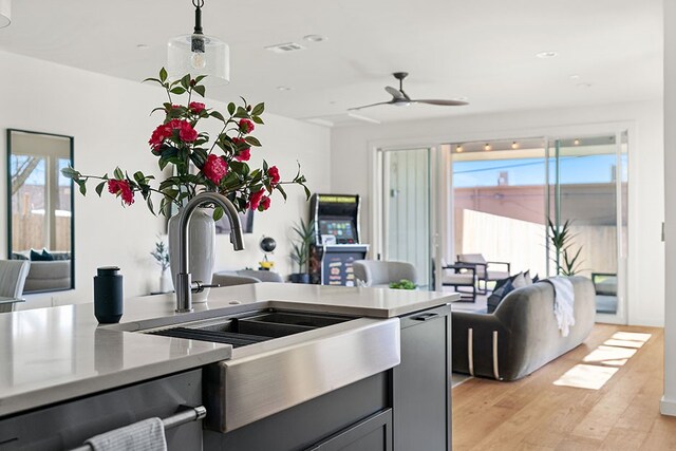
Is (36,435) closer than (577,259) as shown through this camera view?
Yes

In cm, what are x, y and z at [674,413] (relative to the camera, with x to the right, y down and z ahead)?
(205, 115, 392)

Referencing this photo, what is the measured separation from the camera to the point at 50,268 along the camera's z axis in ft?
18.3

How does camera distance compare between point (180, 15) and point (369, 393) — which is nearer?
point (369, 393)

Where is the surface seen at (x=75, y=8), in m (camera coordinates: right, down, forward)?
(-1.72, -1.42, 4.21)

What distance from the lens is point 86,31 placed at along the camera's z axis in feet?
15.4

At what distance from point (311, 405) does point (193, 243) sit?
0.77 m

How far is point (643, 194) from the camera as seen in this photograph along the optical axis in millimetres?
7492

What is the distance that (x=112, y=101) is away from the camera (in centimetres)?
618

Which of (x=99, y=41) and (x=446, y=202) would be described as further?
(x=446, y=202)

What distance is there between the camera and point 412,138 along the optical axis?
9047mm

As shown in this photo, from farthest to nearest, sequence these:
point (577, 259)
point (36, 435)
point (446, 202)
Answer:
point (446, 202)
point (577, 259)
point (36, 435)

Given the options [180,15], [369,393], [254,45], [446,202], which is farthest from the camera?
[446,202]

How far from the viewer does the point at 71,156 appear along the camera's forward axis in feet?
18.9

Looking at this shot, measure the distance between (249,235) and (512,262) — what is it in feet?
19.0

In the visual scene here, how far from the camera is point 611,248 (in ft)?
25.5

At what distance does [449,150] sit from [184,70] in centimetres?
897

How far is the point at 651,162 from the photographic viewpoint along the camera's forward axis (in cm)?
742

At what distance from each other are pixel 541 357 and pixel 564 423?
1289mm

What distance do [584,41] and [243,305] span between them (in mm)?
4008

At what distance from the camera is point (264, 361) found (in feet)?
4.99

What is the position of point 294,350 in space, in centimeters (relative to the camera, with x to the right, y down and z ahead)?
(-11, 31, 162)

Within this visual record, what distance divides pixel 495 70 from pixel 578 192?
2698 millimetres
